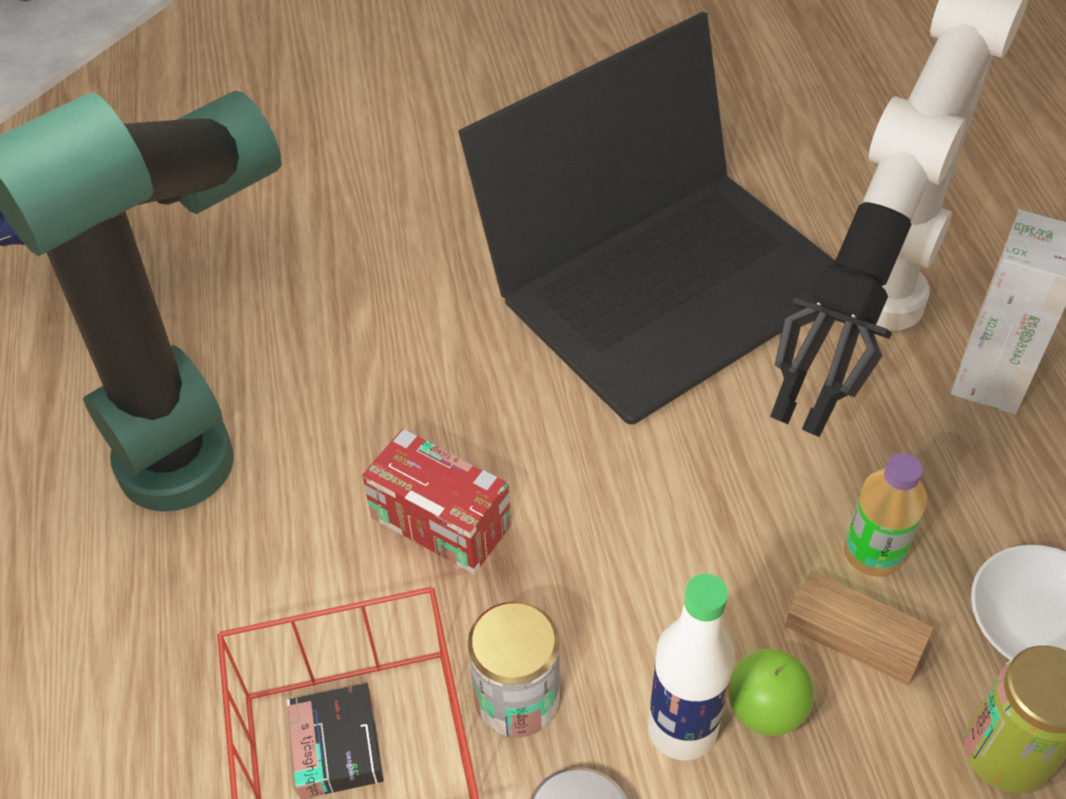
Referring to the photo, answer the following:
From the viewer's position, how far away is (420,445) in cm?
117.7

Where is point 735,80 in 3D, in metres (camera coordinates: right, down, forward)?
(0.263, -0.413, 1.626)

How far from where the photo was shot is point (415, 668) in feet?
3.662

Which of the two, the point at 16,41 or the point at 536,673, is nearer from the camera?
the point at 536,673

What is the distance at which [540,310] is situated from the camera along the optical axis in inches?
53.74

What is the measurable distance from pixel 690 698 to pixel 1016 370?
51.4cm

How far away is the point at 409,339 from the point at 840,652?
555mm

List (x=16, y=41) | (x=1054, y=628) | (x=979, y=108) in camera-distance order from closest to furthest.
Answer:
1. (x=1054, y=628)
2. (x=979, y=108)
3. (x=16, y=41)

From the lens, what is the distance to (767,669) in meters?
1.038

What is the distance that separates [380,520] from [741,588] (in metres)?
0.347

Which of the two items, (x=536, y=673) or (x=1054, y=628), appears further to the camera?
(x=1054, y=628)

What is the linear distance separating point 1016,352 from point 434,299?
23.93 inches

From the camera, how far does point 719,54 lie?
1660 millimetres

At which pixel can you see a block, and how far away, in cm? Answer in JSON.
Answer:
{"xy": [859, 627], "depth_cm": 110.4}

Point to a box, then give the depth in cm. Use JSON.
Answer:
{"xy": [1016, 314], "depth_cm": 118.3}

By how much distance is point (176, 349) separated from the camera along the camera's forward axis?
118.1 centimetres

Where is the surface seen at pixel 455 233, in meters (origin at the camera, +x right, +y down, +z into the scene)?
(-0.090, -0.194, 1.459)

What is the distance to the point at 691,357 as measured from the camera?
1319mm

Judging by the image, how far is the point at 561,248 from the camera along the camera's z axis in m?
1.395
